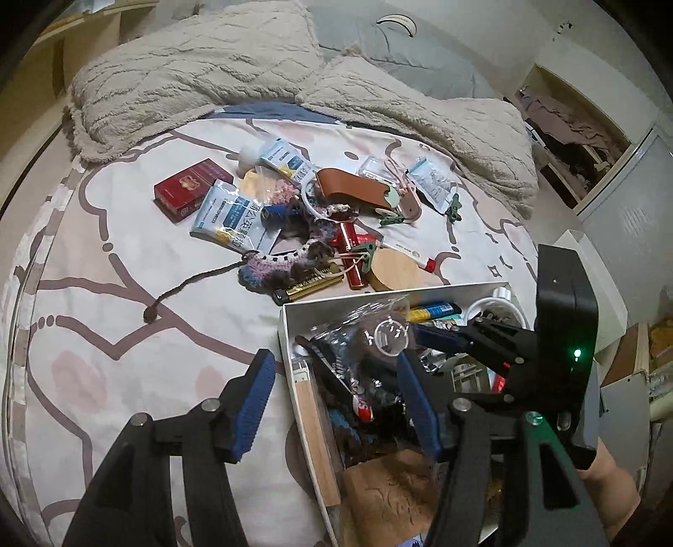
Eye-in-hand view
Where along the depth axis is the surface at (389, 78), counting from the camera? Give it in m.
0.533 m
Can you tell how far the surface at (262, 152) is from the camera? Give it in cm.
29.5 cm
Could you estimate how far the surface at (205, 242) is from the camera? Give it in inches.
9.9 in
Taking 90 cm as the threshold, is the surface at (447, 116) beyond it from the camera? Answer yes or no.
no
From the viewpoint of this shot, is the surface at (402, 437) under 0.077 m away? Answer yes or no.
no
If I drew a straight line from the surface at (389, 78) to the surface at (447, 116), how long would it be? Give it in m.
0.201 m
